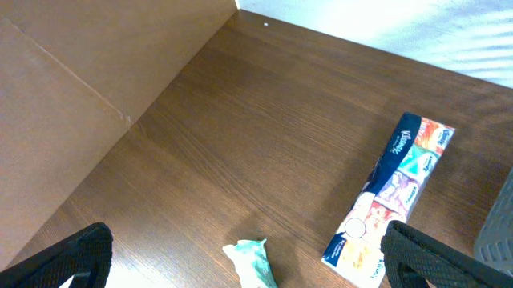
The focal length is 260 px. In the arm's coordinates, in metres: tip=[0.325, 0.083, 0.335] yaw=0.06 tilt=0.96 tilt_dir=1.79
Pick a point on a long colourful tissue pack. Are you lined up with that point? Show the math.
Long colourful tissue pack: pixel (385, 202)
Where the gripper would land if lowered straight down: (304, 270)
Offset right in the picture ≈ 0.120 m
Offset up in the picture ≈ 0.081 m
Picture right, in the arm's axes = (cos(yaw), sin(yaw)) = (cos(0.06), sin(0.06)) = (0.998, 0.060)
Picture up, in the arm's axes = (-sin(yaw), cos(yaw)) = (-0.060, 0.998)
Move = offset right * picture right + offset up * picture up = 0.120 * (0.998, 0.060) + 0.081 * (-0.060, 0.998) = (0.115, 0.088) m
New position = tip + move = (0.325, 0.083) + (0.115, 0.088) = (0.440, 0.171) m
Length of the move = sqrt(0.115^2 + 0.088^2) = 0.145 m
Lined up (within 0.02 m)? 0.145 >= 0.02, so no
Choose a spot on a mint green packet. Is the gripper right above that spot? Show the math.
Mint green packet: pixel (246, 254)
Where the gripper would land if lowered straight down: (304, 270)
Offset right in the picture ≈ -0.079 m
Offset up in the picture ≈ 0.019 m
Picture right, in the arm's axes = (cos(yaw), sin(yaw)) = (cos(0.06), sin(0.06)) = (0.998, 0.060)
Picture up, in the arm's axes = (-sin(yaw), cos(yaw)) = (-0.060, 0.998)
Move = offset right * picture right + offset up * picture up = -0.079 * (0.998, 0.060) + 0.019 * (-0.060, 0.998) = (-0.080, 0.014) m
New position = tip + move = (0.325, 0.083) + (-0.080, 0.014) = (0.245, 0.097) m
Length of the move = sqrt((-0.080)^2 + 0.014^2) = 0.081 m
Lined up (within 0.02 m)? 0.081 >= 0.02, so no
